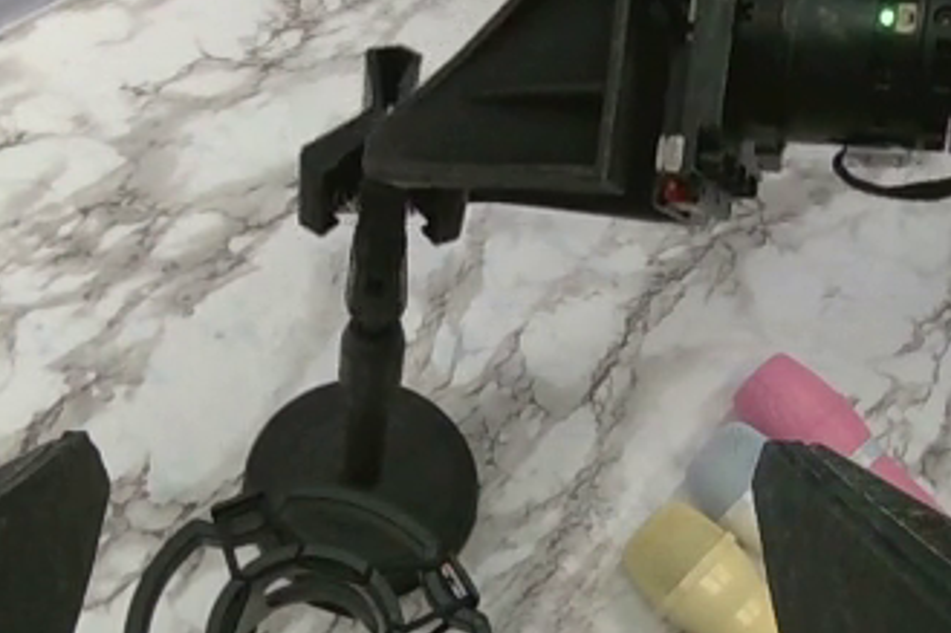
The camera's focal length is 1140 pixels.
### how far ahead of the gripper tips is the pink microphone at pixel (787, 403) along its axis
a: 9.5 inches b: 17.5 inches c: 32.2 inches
a

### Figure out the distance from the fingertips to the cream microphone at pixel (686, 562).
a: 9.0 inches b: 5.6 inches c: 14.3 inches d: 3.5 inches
c

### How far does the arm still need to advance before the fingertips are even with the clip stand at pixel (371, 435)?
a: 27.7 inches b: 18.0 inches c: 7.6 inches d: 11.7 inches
c

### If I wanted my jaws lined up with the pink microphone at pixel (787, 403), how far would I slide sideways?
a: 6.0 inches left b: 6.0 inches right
b

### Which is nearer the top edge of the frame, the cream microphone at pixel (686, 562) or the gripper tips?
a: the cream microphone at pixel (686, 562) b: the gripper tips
b

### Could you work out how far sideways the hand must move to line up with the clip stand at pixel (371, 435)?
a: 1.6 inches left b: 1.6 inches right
a

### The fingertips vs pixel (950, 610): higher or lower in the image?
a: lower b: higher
b

